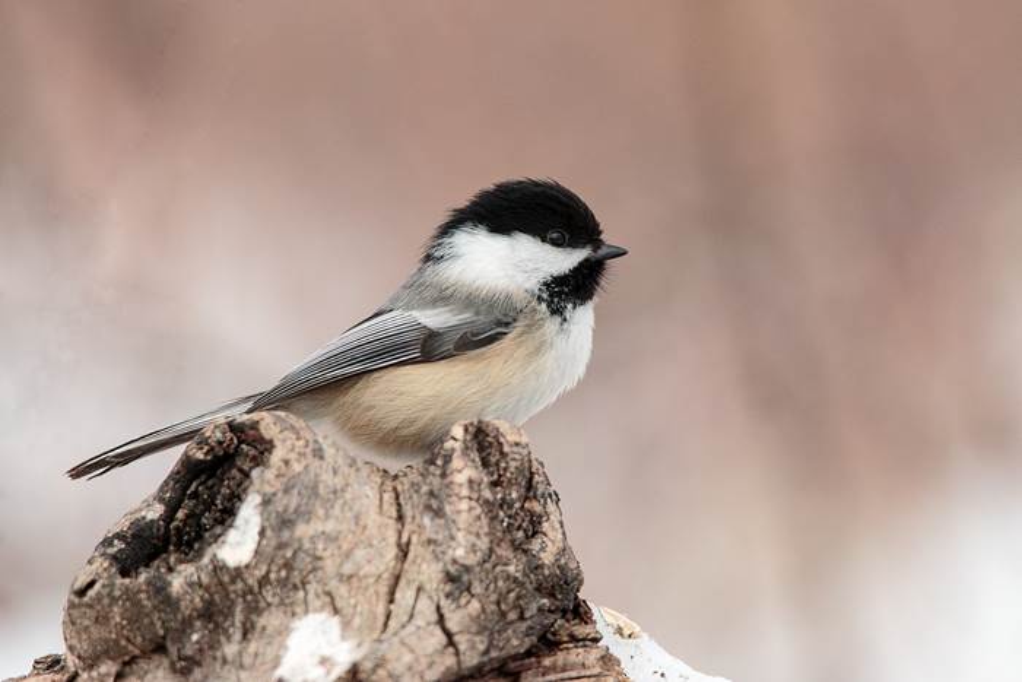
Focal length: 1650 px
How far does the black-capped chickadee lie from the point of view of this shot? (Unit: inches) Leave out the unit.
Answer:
14
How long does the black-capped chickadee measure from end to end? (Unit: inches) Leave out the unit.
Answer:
5
